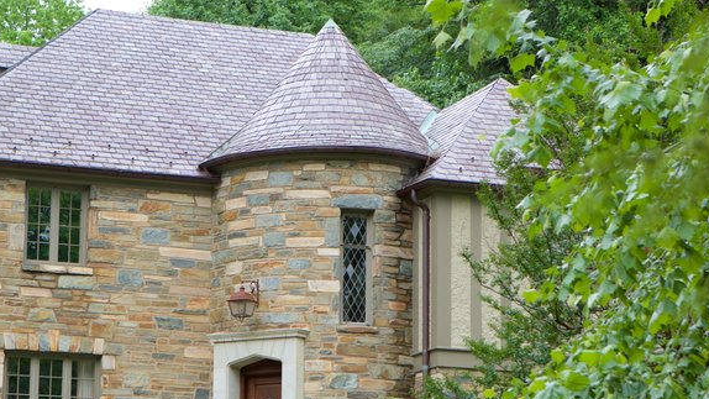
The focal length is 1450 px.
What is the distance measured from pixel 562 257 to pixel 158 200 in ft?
25.5

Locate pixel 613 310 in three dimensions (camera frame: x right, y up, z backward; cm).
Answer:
(180, -78, -1021)

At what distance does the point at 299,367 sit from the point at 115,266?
309 cm

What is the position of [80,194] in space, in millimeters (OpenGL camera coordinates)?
(-3875, 72, -20453)

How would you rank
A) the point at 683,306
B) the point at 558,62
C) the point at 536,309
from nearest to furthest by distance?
the point at 683,306 → the point at 558,62 → the point at 536,309

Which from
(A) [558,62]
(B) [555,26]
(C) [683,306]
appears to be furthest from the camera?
(B) [555,26]

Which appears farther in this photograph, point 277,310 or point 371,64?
point 371,64

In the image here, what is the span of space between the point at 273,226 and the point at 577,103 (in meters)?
7.25

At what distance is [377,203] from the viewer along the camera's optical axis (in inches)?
787

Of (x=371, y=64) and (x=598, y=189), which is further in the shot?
(x=371, y=64)

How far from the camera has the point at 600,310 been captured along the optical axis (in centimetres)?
1484

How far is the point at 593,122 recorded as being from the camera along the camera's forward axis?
1016cm

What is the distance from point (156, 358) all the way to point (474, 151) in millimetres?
5355

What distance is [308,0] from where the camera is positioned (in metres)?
33.5

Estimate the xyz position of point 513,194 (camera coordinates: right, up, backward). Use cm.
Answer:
(158, 5, -1457)

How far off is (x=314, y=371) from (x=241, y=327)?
125cm

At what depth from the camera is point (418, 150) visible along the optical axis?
20422 millimetres

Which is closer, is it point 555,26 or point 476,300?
point 476,300

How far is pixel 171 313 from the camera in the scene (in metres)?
20.4

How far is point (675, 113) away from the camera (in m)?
8.55

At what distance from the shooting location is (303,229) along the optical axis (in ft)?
64.4

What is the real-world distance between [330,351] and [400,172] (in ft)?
9.16

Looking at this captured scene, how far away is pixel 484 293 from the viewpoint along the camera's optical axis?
1998 cm
